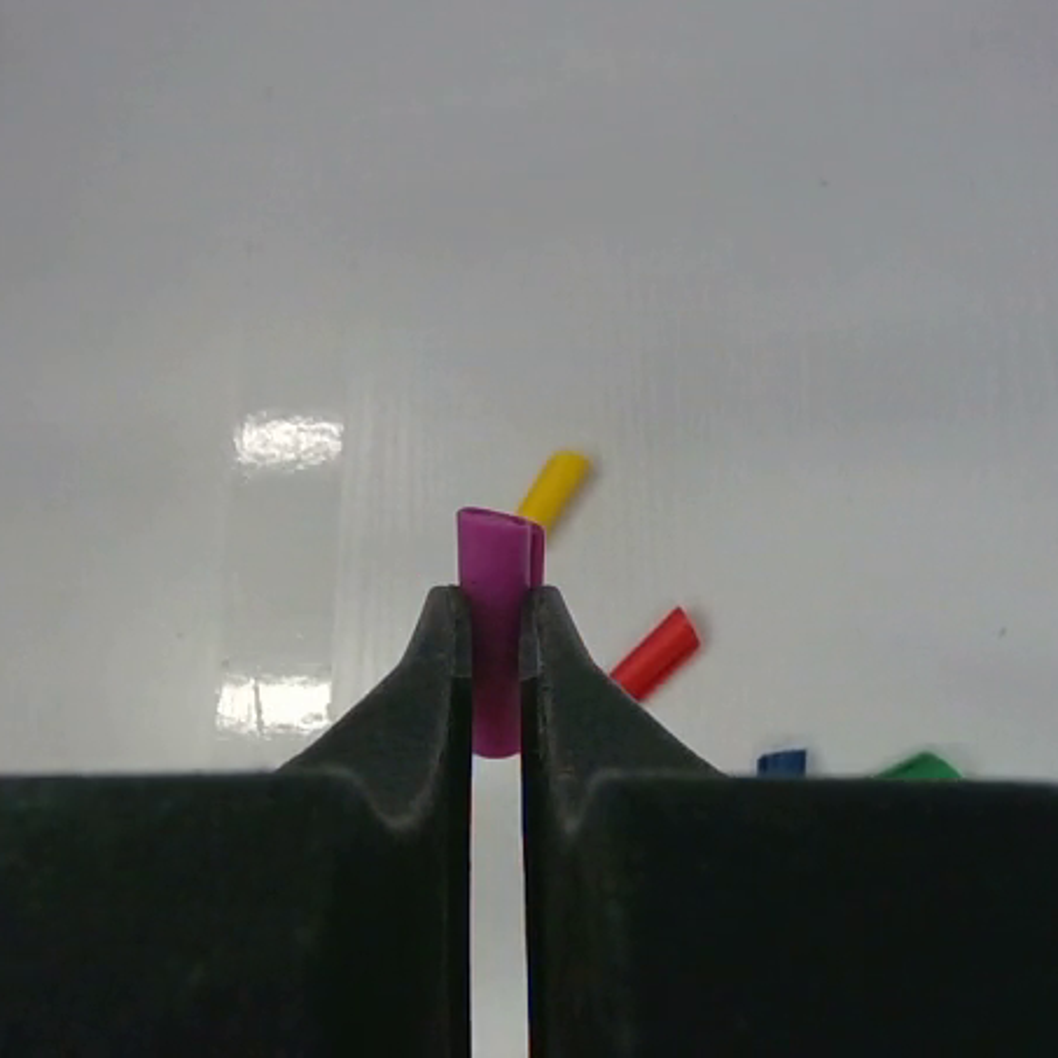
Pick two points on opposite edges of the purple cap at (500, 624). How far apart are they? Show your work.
Real size ≈ 3.5 cm
Opposite edges: (500, 514), (500, 755)
Size in pixels = 755 − 514 = 241 px
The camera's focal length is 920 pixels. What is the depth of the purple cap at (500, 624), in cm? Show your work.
Depth = focal length × real size ÷ size in pixels = 920 × 3.5 ÷ 241 = 13.4 cm
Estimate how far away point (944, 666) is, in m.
0.283
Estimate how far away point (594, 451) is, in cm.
32.7
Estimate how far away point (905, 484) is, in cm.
29.7
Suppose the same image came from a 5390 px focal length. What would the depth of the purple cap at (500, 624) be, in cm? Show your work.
Depth = focal length × real size ÷ size in pixels = 5390 × 3.5 ÷ 241 = 78.3 cm
